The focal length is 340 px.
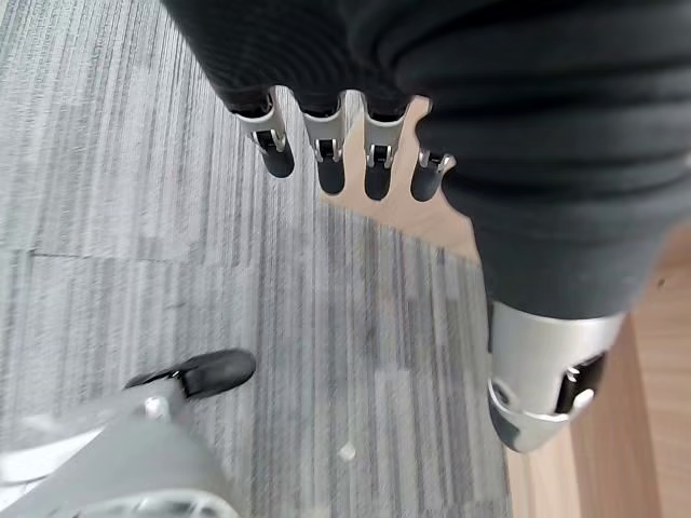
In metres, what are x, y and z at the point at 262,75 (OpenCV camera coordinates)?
(-0.023, -0.051, 0.085)

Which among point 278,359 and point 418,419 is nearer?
point 278,359

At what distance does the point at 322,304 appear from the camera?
0.658 m

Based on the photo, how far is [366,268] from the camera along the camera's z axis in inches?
28.12

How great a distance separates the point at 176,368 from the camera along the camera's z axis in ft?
1.710

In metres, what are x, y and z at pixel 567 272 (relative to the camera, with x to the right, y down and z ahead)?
(0.036, -0.001, 0.057)

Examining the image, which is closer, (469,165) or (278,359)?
(469,165)

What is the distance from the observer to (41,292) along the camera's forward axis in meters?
0.497

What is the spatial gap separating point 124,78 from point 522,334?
79.2 cm

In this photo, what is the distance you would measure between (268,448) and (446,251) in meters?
0.574

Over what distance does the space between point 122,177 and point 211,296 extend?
24.8 cm

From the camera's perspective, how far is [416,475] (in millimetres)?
675

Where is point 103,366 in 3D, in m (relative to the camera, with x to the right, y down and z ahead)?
(-0.373, 0.132, 0.505)

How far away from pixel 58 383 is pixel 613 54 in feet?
2.134

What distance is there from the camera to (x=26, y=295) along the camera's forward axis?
489 mm

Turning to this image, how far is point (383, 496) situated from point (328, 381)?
0.240 meters

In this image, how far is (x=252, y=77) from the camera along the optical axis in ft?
0.286

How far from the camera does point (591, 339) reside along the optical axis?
0.208ft

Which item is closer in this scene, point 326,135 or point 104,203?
point 326,135

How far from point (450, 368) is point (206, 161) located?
666 mm

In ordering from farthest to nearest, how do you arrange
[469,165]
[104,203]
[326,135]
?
[104,203], [326,135], [469,165]

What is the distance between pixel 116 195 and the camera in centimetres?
56.2

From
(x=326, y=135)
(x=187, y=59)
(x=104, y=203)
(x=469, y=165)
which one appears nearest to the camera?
(x=469, y=165)
